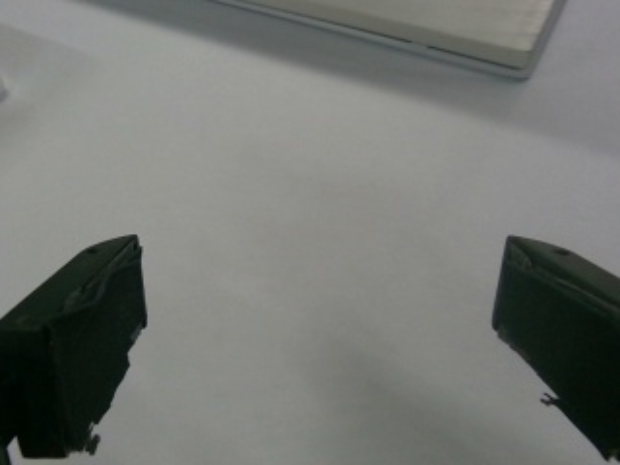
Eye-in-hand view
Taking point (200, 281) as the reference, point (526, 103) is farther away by 6 cm.
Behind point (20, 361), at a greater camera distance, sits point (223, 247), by 11 cm.
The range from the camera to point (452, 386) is 14 cm.
